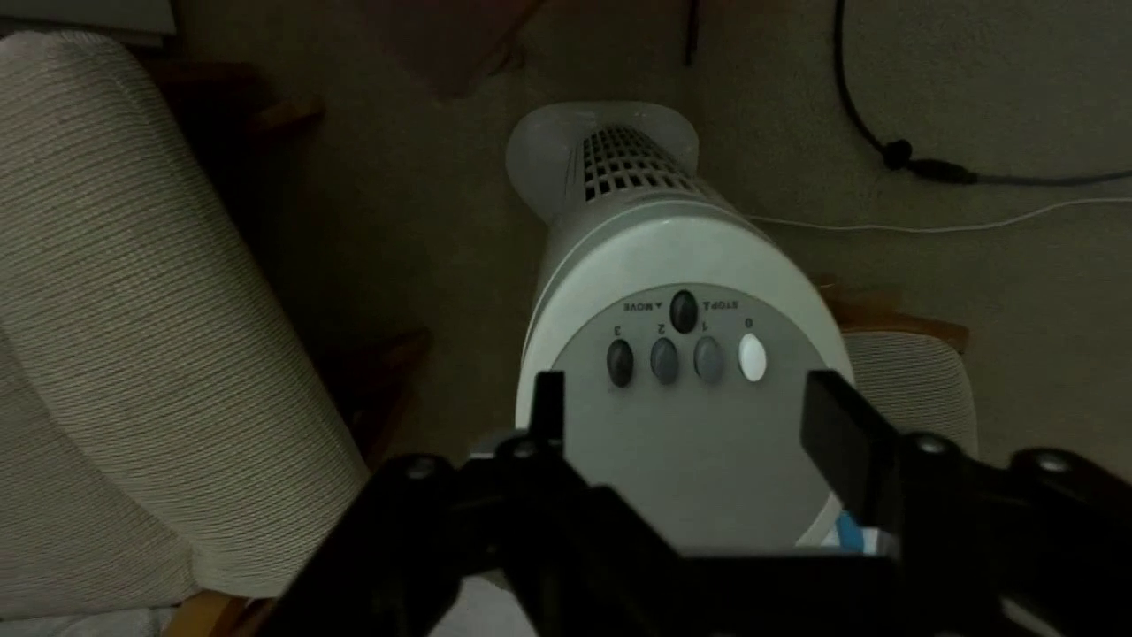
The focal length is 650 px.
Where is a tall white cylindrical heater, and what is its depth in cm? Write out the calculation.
Location: (685, 328)
Edge pixels: (527, 332), (834, 322)
Apparent size = √((834 - 527)² + (332 - 322)²) = 307 px
Actual size ≈ 12.4 cm
Distance from the camera = focal length · actual size / apparent size = 650 · 12.4 / 307 = 26.3 cm
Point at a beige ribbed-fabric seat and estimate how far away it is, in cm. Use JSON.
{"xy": [182, 470], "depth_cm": 58.1}
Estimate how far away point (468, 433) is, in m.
1.113
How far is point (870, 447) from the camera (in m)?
0.130
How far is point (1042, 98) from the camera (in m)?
0.898
